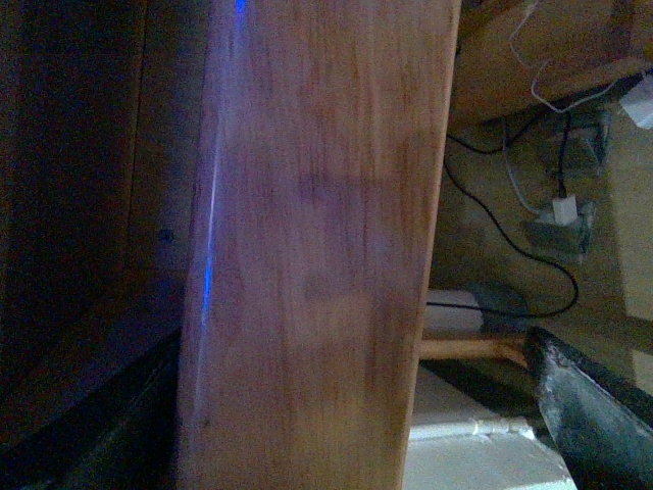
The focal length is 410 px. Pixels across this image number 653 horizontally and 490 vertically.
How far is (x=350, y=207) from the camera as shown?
0.07m

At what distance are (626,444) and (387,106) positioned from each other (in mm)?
73

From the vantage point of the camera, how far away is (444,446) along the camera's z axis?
1.967 ft

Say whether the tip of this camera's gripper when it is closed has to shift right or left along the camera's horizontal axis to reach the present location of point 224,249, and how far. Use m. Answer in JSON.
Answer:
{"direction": "left", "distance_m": 0.026}

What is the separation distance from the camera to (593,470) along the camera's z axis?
0.259 feet

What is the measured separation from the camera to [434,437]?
62.0cm

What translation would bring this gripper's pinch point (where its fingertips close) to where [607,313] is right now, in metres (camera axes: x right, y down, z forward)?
(0.450, 0.081, 0.555)

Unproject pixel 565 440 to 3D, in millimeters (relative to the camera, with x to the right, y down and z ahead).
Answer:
(51, 41, 86)

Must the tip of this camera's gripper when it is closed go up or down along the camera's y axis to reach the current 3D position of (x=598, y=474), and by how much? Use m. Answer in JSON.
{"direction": "down", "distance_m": 0.022}

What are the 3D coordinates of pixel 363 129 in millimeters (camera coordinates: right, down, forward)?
(7, -22, 72)

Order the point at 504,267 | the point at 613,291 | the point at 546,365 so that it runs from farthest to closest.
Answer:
the point at 504,267
the point at 613,291
the point at 546,365

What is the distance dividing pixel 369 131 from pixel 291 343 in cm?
4.0

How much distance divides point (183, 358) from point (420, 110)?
0.06m

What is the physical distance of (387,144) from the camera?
7.3 centimetres

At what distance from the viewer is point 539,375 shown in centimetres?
9.5

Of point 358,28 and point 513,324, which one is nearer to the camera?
point 358,28

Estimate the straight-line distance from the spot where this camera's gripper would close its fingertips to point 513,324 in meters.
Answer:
0.75

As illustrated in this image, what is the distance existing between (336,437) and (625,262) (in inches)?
29.01

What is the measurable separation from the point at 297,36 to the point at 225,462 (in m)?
0.07

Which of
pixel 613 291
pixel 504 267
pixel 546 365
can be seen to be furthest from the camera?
pixel 504 267

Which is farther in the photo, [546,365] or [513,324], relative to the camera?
[513,324]

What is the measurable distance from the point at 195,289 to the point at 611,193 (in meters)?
0.78

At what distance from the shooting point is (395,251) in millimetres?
75

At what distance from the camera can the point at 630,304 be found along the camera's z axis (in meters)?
0.63

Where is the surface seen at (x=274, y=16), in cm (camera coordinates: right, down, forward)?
(-0.8, -3.9, 6.7)

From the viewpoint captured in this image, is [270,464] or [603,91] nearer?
[270,464]

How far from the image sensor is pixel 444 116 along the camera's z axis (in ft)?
0.25
